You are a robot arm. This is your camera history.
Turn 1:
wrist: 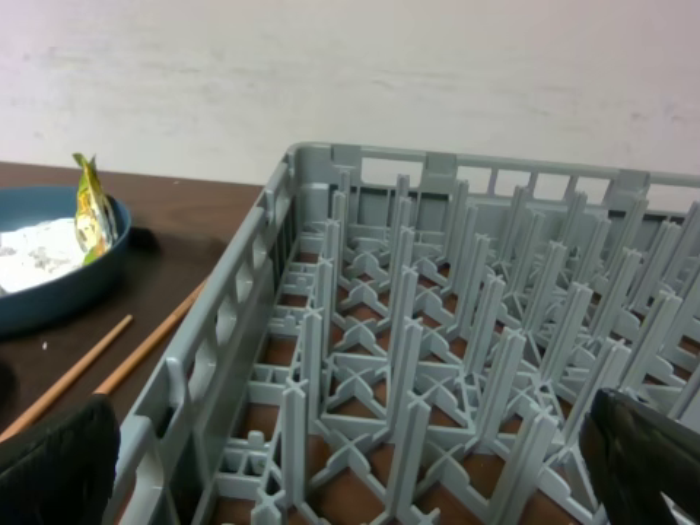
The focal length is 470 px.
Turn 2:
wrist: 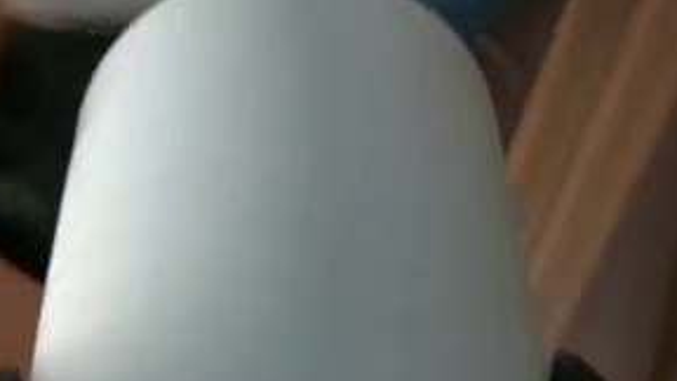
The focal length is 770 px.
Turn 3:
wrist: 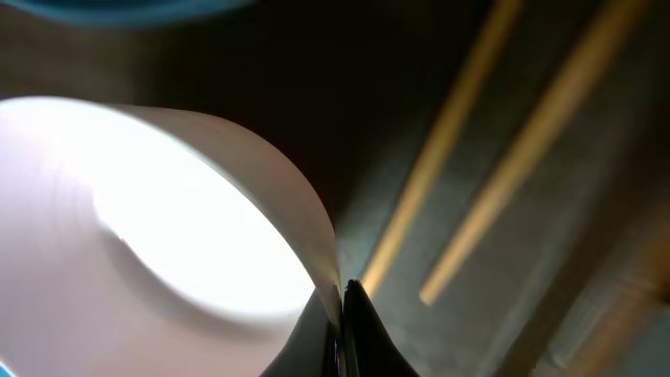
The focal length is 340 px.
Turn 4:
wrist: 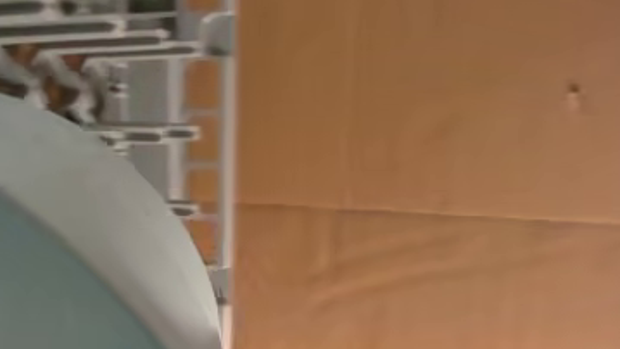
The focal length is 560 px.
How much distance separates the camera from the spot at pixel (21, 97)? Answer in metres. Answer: 0.297
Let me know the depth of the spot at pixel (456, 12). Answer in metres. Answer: 0.555
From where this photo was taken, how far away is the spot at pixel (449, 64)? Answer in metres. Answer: 0.560
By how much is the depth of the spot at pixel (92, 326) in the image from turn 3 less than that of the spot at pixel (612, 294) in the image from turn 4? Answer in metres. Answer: 0.422
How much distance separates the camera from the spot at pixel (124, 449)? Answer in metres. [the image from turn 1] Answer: 0.164
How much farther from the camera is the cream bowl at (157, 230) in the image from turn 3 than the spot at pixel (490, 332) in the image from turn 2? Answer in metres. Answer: 0.056
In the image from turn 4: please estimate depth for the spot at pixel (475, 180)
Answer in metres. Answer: 0.563
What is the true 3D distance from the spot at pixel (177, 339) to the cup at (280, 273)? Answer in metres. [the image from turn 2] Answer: 0.012
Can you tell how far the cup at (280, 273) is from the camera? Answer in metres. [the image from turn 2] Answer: 0.077
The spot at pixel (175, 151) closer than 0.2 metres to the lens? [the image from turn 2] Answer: yep
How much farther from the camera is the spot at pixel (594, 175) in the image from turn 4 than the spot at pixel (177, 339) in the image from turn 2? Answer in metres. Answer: 0.472
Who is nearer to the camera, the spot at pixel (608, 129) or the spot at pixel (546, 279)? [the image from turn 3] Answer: spot at pixel (608, 129)
